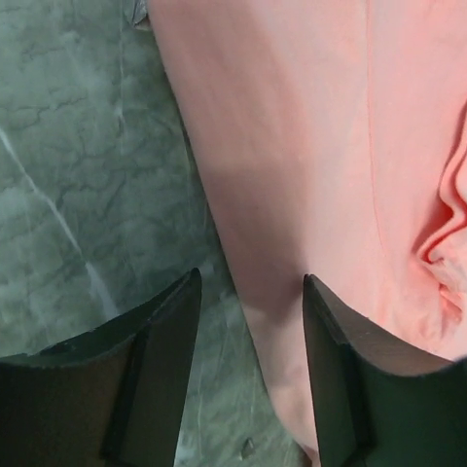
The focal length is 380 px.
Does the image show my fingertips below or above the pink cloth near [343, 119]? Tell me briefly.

The fingertips appear below the pink cloth near [343, 119] in the image.

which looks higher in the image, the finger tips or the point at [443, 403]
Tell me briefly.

In the image, the finger tips appear higher than the point at [443, 403].

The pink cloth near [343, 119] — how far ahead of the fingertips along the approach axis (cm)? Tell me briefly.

5.6 centimeters forward.

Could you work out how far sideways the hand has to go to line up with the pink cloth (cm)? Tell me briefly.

I'd say 3.7 centimeters to the right.

